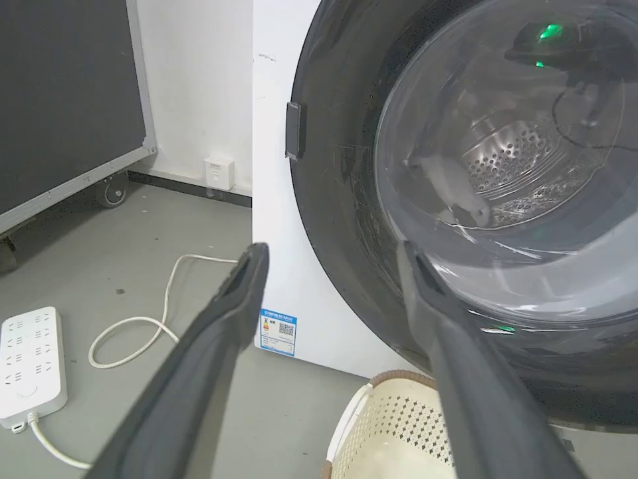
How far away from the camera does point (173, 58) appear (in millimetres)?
966

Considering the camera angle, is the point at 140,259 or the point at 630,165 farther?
the point at 140,259

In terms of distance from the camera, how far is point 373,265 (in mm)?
427

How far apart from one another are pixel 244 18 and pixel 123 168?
23.07 inches

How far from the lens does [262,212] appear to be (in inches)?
18.53

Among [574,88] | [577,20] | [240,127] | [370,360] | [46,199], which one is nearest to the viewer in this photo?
[577,20]

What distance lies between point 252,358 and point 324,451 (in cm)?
21.9

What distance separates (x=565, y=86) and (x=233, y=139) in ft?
3.034

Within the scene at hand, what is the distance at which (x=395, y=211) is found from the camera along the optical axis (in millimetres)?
429

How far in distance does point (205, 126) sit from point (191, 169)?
181 mm

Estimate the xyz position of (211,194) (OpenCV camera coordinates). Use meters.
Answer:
(-0.392, -0.163, 1.203)

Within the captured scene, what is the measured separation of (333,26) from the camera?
0.304 metres

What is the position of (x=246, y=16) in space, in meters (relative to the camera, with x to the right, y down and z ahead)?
(-0.189, -0.581, 0.834)

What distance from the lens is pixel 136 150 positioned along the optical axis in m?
1.069

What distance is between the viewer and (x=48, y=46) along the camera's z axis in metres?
0.707

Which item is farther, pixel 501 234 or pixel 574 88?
pixel 501 234

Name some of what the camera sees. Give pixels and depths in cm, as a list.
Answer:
- steel drum (511, 159): 37.3 cm

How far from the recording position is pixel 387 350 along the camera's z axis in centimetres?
55.7
